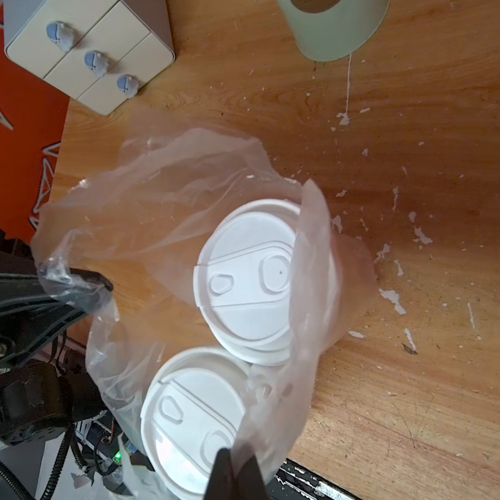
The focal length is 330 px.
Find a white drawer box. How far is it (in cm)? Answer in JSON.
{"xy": [121, 26], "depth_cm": 43.9}
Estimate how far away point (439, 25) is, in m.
0.317
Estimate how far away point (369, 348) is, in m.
0.317
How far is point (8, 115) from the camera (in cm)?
62.0
